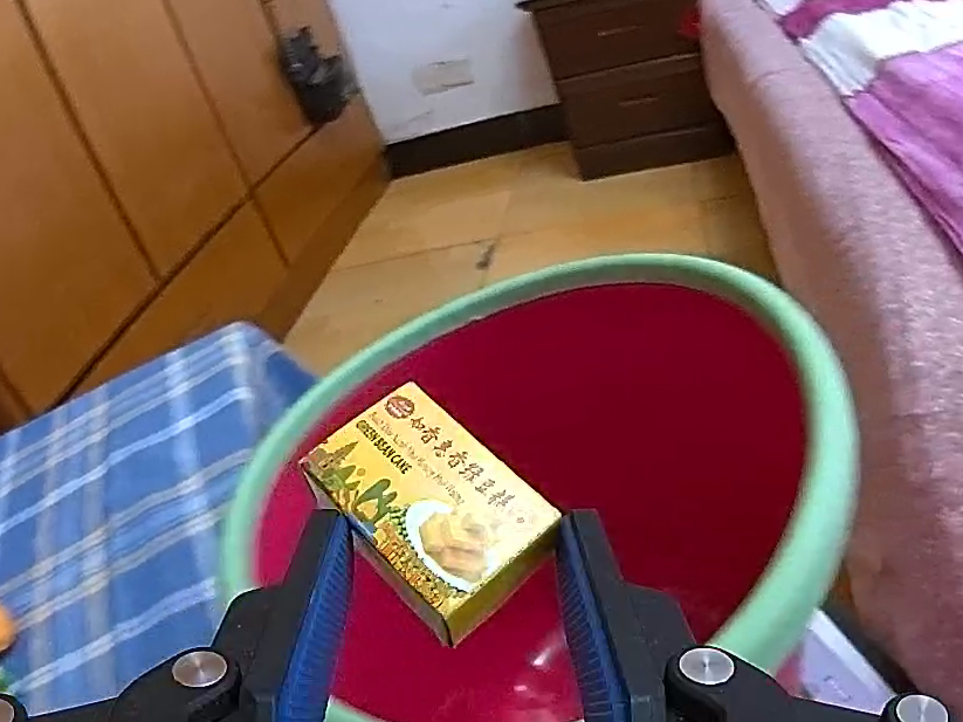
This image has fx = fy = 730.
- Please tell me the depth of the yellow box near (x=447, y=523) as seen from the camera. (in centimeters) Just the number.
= 11.6
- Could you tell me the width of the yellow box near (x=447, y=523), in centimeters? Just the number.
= 2.7
